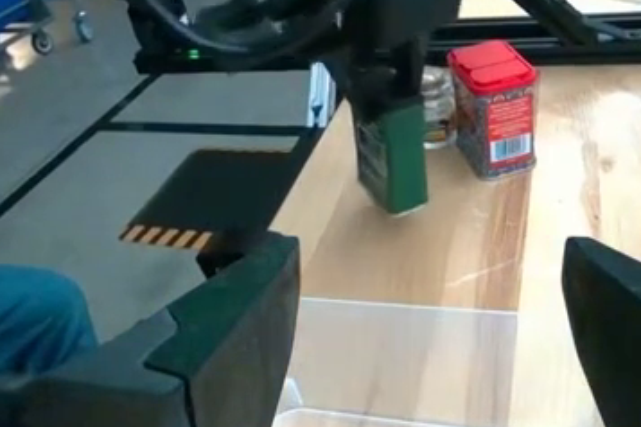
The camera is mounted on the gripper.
What is the depth gap between the gripper fingertips and the red tin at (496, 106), along the approach direction only?
A: 28.8 cm B: 14.8 cm
-> A
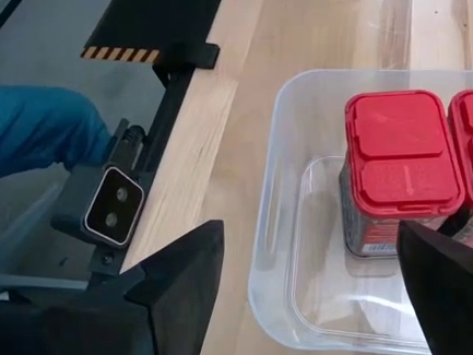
What is the depth gap between the gripper fingertips and the tray at (286, 248), along the approach direction only?
A: 4.3 cm B: 10.7 cm C: 6.8 cm
-> B
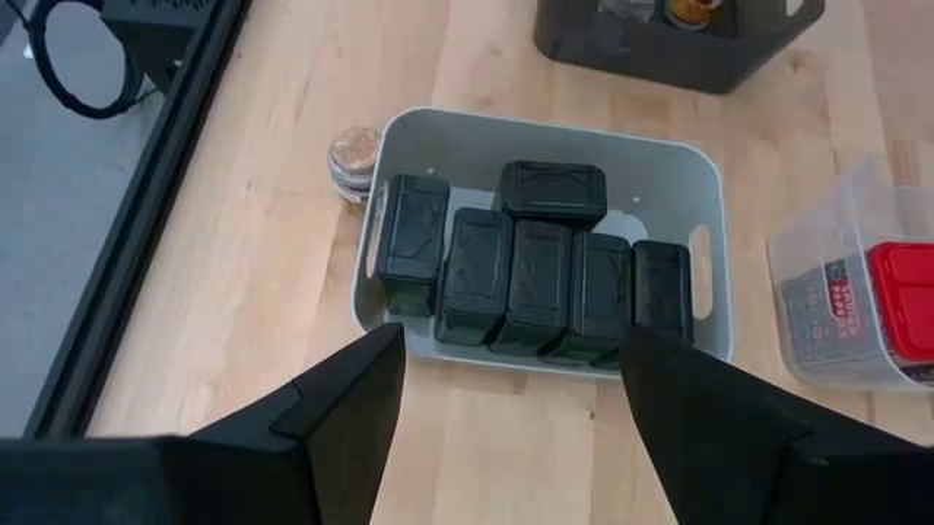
What is the depth gap between the gripper fingertips and the pale grey tray at (701, 183), along the approach direction only?
A: 18.5 cm B: 34.7 cm
-> A
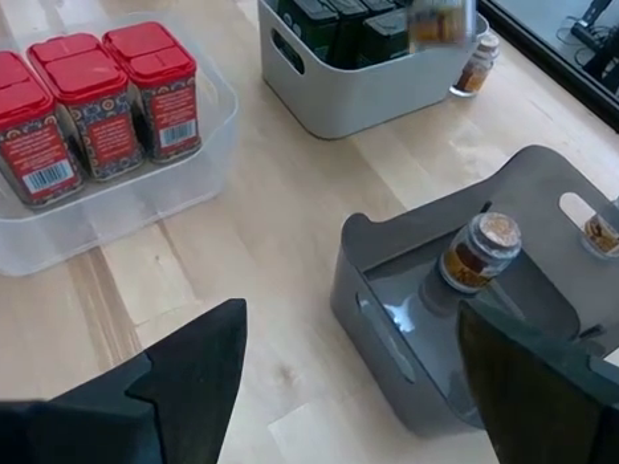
What is the depth gap between the gripper fingertips and the blurred jar at (475, 58), along the approach direction only?
A: 38.2 cm B: 65.5 cm
-> A
